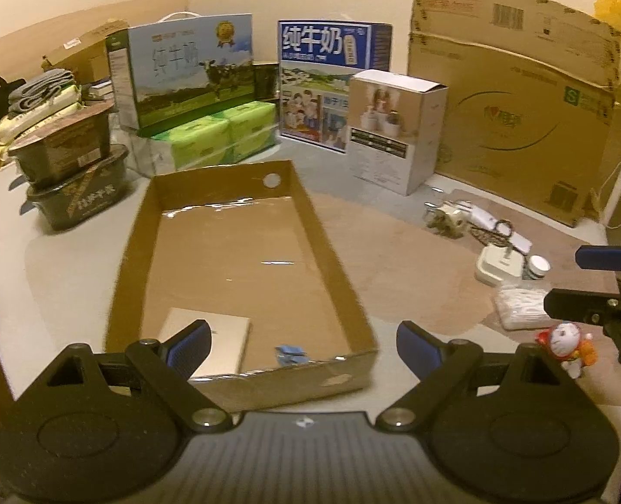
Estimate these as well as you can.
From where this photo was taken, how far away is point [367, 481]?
I'd estimate 4.3 centimeters.
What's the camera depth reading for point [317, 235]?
Roughly 37.0 centimeters from the viewpoint.
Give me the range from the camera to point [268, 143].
About 65.2 centimeters.
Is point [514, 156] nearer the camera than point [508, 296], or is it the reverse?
It looks like point [508, 296] is nearer.
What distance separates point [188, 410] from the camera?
The depth is 6.1 centimeters.
